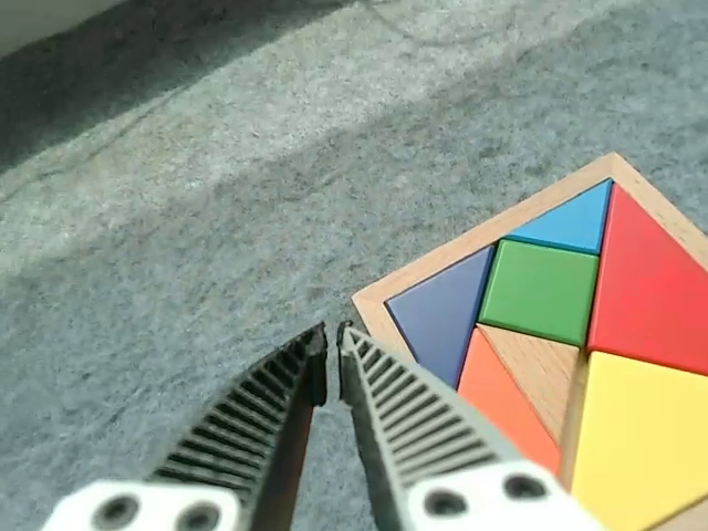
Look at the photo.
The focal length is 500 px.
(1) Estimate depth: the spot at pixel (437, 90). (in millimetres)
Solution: It's about 252 millimetres away.
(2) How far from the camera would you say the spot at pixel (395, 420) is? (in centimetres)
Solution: Roughly 9.3 centimetres from the viewpoint.
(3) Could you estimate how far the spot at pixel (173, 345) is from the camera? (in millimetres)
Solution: 220 millimetres from the camera.
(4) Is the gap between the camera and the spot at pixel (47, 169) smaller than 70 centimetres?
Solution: Yes
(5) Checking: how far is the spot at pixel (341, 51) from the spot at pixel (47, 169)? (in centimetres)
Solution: About 18.6 centimetres.
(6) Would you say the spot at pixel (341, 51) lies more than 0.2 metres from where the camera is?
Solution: Yes
